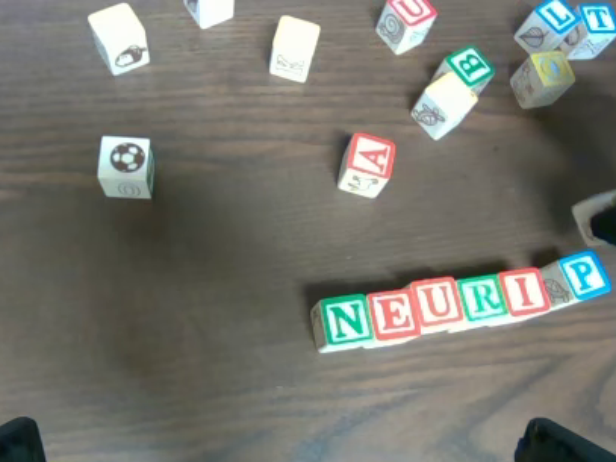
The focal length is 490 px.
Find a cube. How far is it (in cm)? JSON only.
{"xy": [126, 161], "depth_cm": 30.8}
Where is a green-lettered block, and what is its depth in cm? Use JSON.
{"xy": [341, 312], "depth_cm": 29.8}
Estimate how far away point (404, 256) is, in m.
0.346
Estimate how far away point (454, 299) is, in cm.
30.9
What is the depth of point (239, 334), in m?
0.316
